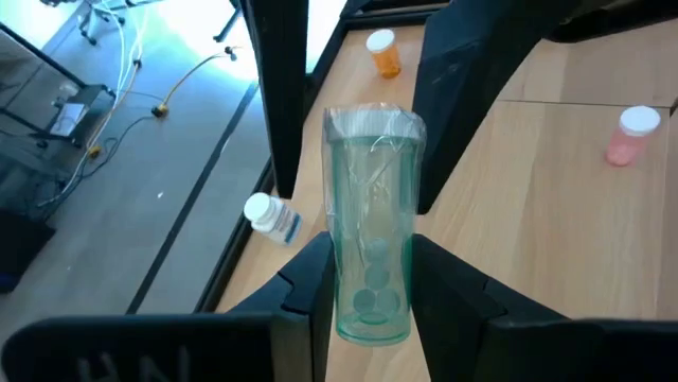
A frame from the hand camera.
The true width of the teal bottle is 2.5 centimeters.
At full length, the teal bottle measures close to 6.4 centimeters.
